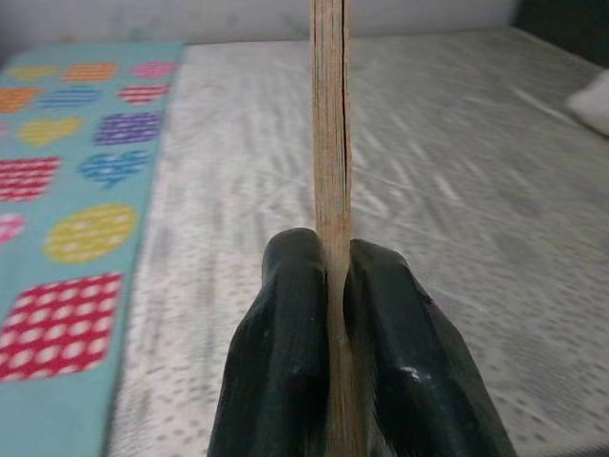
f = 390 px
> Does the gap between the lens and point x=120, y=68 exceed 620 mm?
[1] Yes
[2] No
[1] Yes
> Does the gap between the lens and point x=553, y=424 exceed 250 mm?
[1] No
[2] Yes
[2] Yes
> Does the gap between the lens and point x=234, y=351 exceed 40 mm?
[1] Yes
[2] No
[1] Yes
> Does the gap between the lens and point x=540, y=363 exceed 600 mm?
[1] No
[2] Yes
[1] No
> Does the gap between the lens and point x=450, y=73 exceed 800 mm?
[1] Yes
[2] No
[1] Yes
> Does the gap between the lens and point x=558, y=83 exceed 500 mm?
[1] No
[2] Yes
[2] Yes
